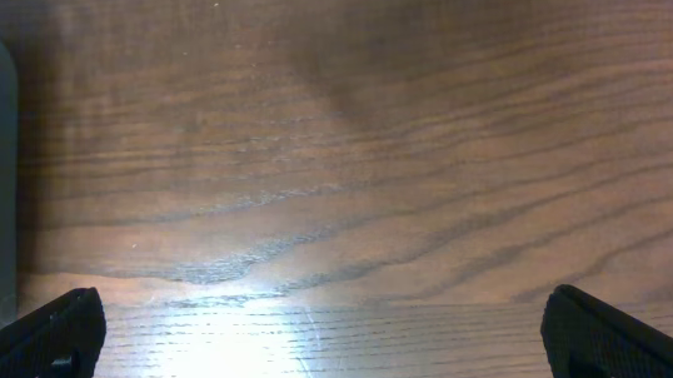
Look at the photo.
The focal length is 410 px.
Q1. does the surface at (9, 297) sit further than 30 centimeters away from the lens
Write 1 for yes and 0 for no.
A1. 0

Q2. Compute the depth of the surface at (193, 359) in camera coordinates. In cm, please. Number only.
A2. 22.9

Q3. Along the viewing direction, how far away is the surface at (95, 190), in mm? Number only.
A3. 228

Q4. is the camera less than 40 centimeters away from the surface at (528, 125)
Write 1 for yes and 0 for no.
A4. 1

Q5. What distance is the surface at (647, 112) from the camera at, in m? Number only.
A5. 0.209

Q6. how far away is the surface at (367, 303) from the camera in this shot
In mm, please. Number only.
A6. 222

